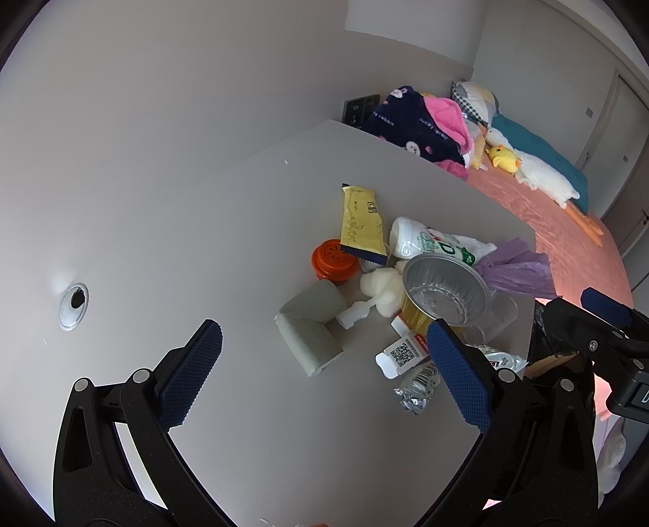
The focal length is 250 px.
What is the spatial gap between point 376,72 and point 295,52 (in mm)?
320

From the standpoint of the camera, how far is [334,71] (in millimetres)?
401

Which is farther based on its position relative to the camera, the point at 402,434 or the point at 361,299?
the point at 361,299

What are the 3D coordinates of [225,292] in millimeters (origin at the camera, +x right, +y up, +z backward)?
(-97, -33, -227)

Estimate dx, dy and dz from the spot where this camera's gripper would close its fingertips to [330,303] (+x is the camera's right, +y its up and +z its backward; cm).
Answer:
(0.4, -0.2, -7.2)

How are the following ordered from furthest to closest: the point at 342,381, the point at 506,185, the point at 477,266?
the point at 506,185, the point at 477,266, the point at 342,381

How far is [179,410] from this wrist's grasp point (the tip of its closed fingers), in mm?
86

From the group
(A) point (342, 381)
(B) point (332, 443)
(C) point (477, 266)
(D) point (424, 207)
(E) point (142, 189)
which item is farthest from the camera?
(D) point (424, 207)

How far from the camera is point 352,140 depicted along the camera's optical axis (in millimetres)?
442

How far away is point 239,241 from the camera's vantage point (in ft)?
0.875

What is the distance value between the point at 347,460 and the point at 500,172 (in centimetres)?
147.9

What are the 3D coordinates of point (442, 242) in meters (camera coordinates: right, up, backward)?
(0.121, 0.016, -0.239)

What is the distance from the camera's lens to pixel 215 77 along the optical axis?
0.234m

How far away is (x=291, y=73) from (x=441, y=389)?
476 mm

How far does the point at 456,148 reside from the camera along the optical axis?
19.89 inches

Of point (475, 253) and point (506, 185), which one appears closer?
point (475, 253)

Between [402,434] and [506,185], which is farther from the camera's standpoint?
[506,185]

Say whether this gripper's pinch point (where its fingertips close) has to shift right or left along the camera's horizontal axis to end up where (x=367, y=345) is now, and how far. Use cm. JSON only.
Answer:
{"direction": "right", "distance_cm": 3.8}

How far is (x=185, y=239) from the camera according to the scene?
260mm

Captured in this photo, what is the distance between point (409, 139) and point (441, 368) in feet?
1.876

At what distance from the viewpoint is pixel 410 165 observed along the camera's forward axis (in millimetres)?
410

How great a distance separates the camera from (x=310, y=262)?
0.236 metres

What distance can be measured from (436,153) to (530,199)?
0.972 metres

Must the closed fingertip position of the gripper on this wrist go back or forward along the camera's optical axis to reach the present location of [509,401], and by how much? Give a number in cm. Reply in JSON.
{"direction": "back", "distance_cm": 8.0}

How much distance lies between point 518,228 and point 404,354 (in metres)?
0.352

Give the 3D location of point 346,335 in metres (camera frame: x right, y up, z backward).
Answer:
(0.019, -0.068, -0.216)

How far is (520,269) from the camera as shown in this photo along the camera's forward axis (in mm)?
200
